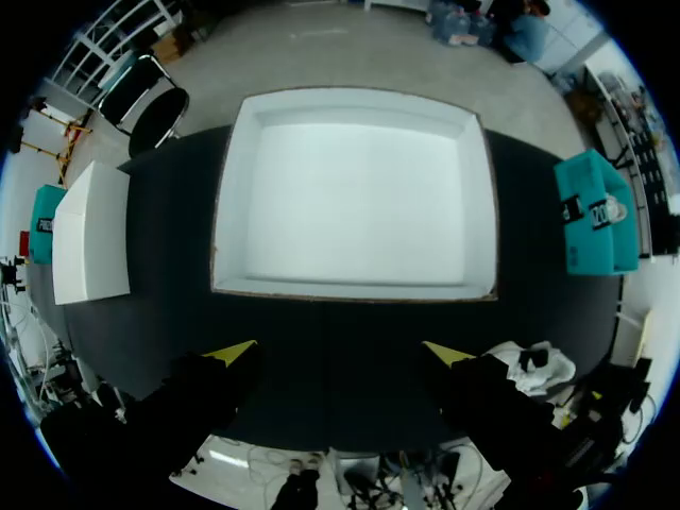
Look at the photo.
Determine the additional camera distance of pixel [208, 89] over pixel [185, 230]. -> ~9.2in
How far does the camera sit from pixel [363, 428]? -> ~13.7in
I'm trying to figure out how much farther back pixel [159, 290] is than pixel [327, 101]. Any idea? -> ~2.9in
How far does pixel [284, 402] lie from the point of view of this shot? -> ~13.7in
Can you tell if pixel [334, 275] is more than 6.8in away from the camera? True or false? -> true
